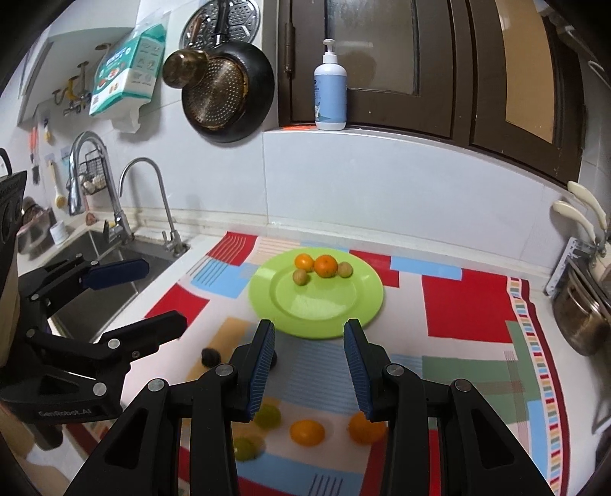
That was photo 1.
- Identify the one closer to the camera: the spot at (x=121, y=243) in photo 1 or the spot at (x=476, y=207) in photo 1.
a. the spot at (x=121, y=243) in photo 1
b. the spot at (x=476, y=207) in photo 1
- b.
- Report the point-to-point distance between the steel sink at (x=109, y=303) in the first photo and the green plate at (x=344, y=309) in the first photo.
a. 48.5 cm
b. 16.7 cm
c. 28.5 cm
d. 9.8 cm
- a.
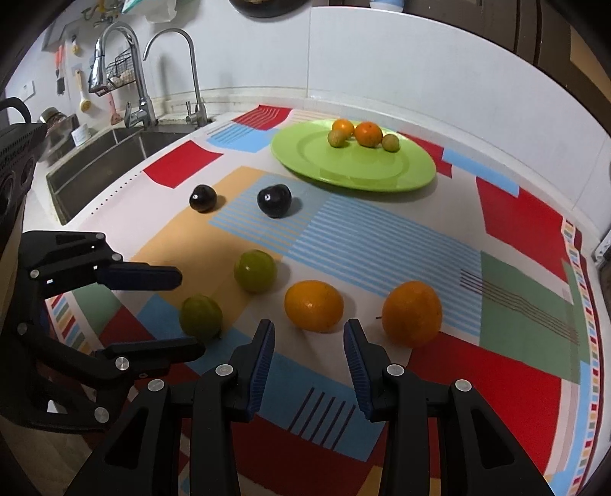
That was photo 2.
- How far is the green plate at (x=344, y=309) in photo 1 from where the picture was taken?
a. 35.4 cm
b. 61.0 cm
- a.
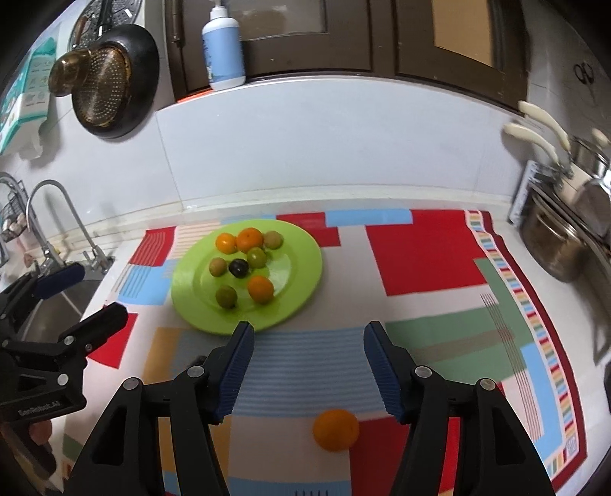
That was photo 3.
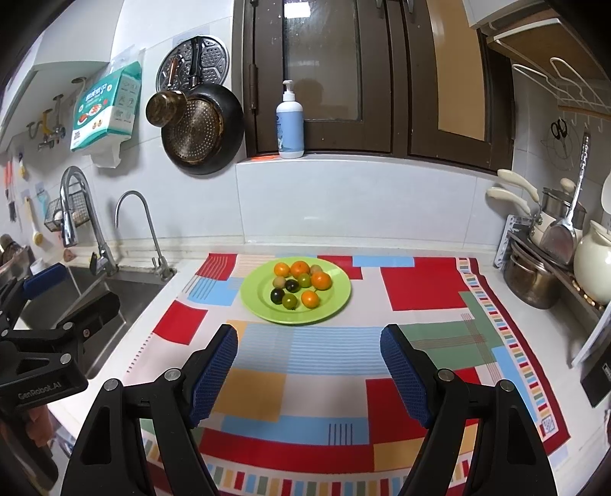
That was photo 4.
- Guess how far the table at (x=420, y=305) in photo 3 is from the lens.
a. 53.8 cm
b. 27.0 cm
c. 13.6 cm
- b.
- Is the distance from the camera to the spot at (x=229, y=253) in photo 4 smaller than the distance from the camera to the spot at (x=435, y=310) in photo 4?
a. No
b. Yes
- a.
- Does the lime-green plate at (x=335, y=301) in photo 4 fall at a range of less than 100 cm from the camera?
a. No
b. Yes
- b.
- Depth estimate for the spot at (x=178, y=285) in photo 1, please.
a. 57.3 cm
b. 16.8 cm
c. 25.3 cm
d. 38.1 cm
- d.
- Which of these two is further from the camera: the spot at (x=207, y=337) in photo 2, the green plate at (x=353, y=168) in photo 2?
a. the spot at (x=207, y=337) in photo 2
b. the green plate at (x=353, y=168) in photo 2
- b.
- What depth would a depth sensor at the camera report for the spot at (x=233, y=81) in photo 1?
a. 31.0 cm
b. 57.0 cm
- a.
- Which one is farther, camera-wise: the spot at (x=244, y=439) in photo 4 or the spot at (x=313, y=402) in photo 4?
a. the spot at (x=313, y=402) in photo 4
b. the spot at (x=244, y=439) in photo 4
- a.
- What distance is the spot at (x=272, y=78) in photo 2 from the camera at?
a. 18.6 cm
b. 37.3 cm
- b.
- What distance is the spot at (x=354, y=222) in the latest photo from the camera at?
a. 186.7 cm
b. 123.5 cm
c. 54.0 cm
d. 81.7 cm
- c.
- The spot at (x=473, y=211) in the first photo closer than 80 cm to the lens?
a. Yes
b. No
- a.
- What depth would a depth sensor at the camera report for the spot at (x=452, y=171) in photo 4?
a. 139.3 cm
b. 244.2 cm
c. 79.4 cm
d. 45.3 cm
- d.
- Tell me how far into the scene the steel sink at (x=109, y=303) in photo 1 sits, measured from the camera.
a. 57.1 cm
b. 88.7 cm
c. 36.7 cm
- c.
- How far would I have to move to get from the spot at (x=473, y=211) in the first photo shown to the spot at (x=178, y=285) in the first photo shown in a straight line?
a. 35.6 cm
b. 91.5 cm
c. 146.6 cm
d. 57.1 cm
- d.
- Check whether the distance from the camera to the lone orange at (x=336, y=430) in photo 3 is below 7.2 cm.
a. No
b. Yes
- a.
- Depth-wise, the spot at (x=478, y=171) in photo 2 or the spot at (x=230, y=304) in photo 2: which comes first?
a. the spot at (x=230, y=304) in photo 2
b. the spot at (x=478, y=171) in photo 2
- a.
